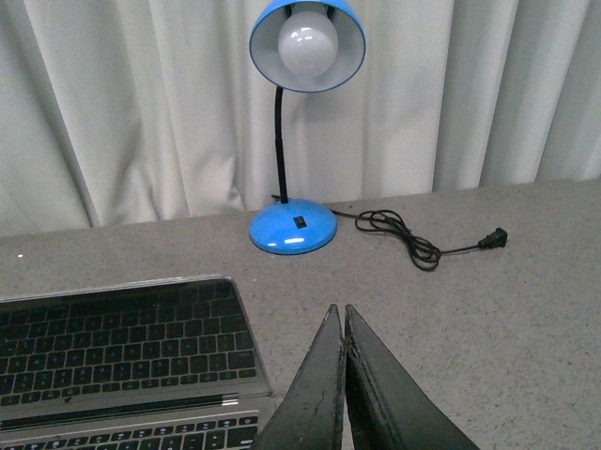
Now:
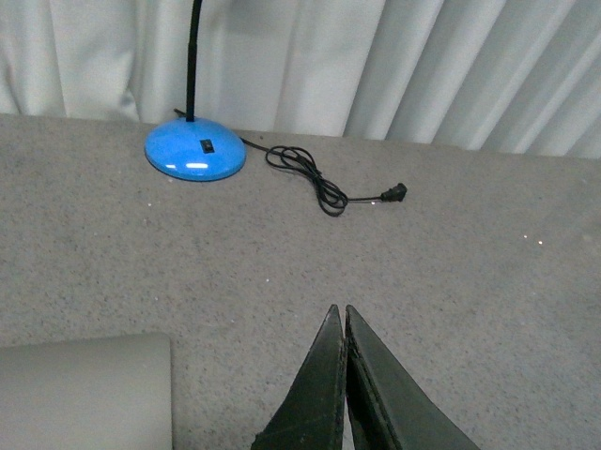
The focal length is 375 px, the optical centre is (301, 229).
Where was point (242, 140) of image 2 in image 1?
[332, 211]
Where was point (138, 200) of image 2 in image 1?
[245, 277]
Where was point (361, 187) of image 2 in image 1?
[456, 238]
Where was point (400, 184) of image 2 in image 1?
[499, 229]
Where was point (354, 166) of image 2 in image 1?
[447, 218]
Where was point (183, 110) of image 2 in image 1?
[278, 194]
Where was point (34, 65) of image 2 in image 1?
[166, 181]
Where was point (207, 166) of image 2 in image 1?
[302, 239]
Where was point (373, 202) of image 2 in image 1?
[471, 252]
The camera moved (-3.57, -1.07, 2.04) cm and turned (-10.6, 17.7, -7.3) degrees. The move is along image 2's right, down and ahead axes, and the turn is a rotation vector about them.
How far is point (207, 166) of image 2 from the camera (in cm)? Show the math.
In image 1: (302, 239)
Lens distortion: small
Corrected for the turn = (302, 239) rotated by (10.6, -17.7, 7.3) degrees = (185, 160)
Disparity in x = 185 - 207 = -22 px
Pixels from centre = 185 - 301 = -116 px
Depth = (focal length * move right - pixels from centre * move ahead) / disparity = (375 * (-3.57) - (-116) * 2.04) / (-22) = (-1338.75 - (-236.64)) / (-22) = -1102.11 / (-22) = 50.1 cm
